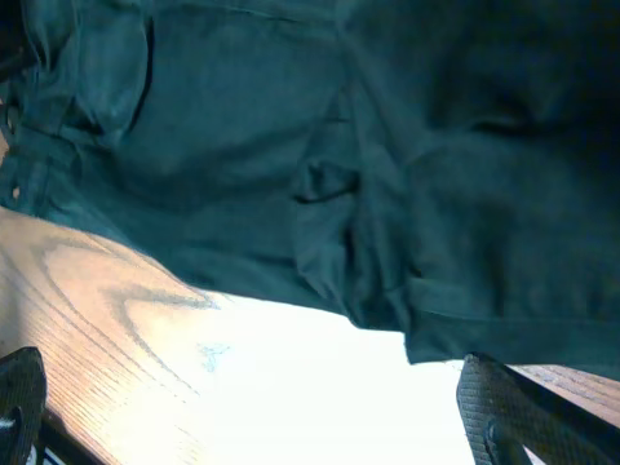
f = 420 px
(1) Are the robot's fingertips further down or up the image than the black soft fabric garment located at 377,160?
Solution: Down
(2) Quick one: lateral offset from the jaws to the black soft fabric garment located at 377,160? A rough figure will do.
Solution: Right: 6 cm
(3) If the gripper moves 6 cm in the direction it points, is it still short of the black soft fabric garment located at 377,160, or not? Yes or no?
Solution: Yes
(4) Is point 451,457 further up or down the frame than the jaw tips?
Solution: Down
